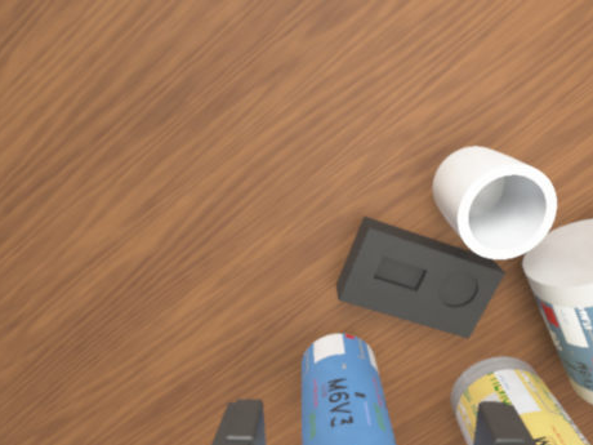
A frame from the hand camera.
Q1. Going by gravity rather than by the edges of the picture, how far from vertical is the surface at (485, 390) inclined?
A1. About 0 deg

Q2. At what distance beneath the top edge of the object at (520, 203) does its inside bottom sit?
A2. About 52 mm

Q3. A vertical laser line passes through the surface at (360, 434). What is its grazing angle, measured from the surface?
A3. About 0 deg

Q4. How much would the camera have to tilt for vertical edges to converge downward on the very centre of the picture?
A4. About 20 deg

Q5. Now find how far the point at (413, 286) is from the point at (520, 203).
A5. About 82 mm

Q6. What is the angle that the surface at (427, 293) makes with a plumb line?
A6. About 90 deg

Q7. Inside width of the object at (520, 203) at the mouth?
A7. About 41 mm

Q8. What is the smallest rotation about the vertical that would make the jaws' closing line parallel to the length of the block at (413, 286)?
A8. About 21 deg

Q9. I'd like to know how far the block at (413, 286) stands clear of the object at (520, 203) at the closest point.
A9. About 16 mm

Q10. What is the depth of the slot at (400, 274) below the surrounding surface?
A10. About 5 mm

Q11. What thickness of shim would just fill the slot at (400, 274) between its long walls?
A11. About 16 mm

